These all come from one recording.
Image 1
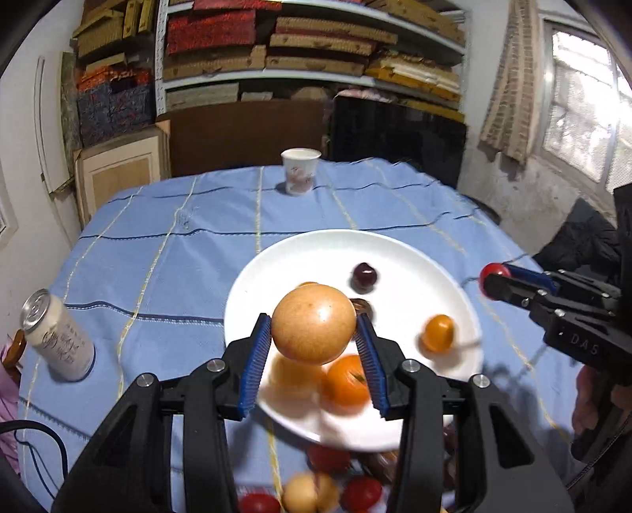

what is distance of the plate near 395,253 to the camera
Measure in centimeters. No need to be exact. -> 31
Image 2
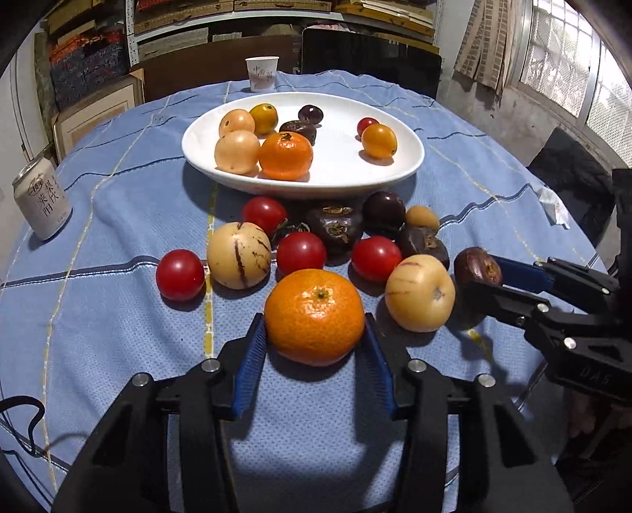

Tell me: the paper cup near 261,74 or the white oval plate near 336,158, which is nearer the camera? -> white oval plate
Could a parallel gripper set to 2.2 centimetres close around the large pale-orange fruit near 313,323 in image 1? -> No
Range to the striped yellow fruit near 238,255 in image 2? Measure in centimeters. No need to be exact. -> 12
